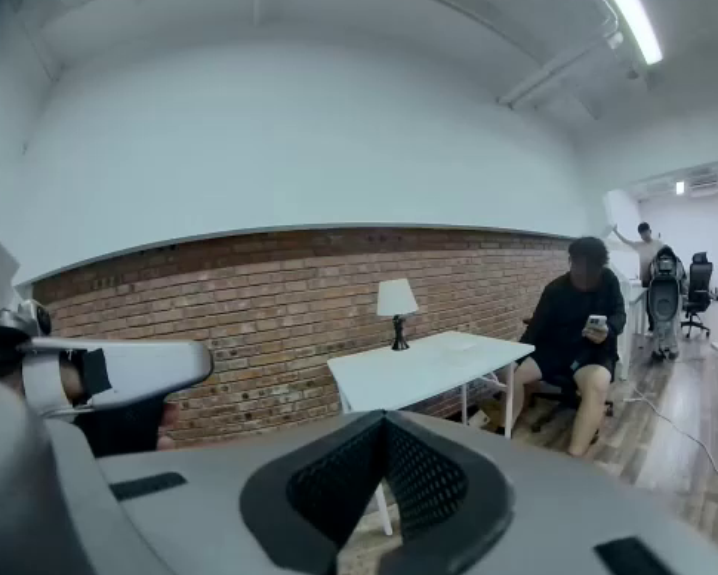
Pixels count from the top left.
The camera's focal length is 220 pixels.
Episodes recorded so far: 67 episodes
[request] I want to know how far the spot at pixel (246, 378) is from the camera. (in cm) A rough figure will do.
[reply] roughly 106 centimeters
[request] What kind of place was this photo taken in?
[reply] It is an indoor room that looks like an office or workspace, with a brick-patterned lower wall and a wood-look floor.
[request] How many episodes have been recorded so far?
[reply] So far, 67 episodes have been recorded.
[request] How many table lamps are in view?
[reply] One lamp
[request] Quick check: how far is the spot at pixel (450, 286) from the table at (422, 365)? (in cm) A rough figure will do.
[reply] roughly 77 centimeters
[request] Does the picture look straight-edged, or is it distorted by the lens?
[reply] It is distorted by a wide-angle lens, so straight lines such as the top of the brick wall look curved.
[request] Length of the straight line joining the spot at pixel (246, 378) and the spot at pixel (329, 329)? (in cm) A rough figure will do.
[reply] roughly 51 centimeters
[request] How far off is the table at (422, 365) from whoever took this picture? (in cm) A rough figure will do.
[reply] roughly 84 centimeters
